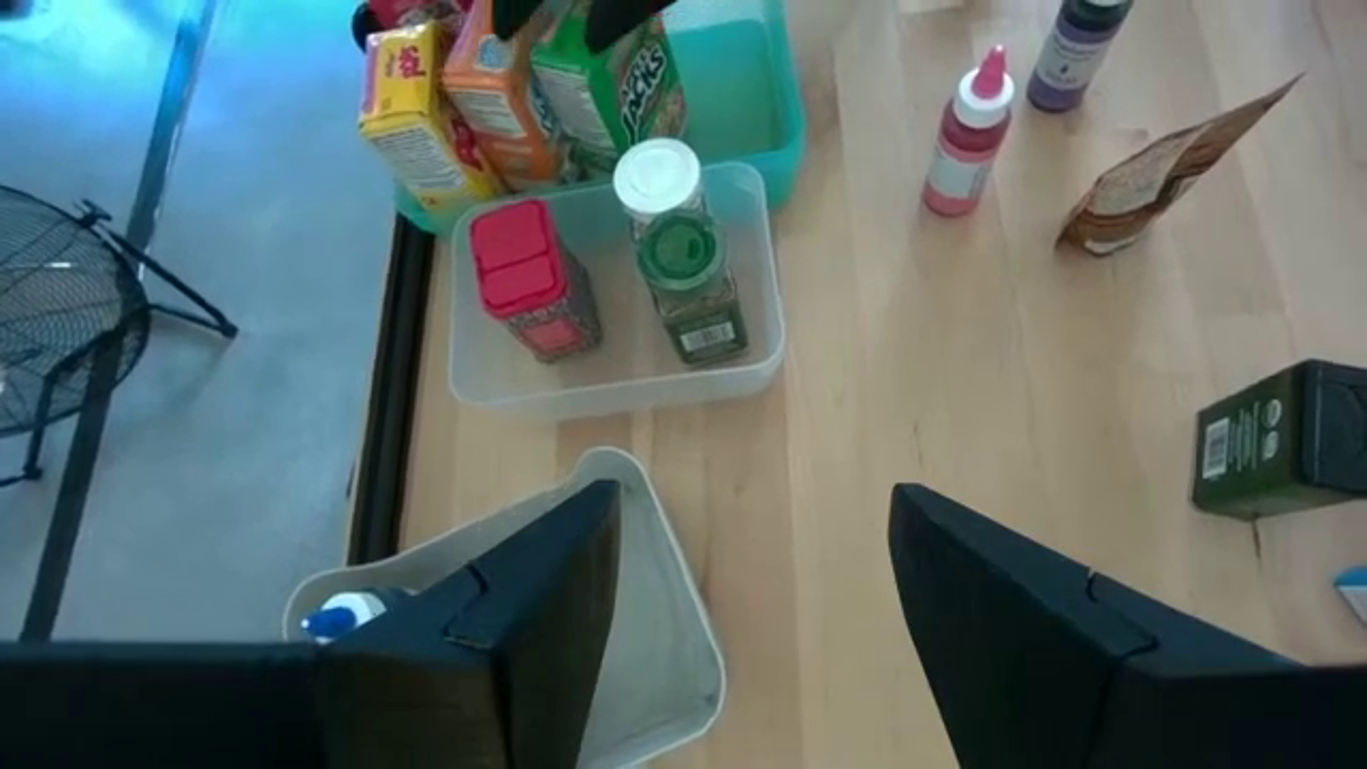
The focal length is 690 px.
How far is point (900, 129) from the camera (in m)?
0.461
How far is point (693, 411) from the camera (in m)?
0.423
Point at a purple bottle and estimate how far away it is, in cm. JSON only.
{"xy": [1051, 86], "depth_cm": 42.8}
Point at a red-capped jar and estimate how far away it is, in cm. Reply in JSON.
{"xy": [528, 274], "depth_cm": 37.2}
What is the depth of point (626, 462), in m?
0.342
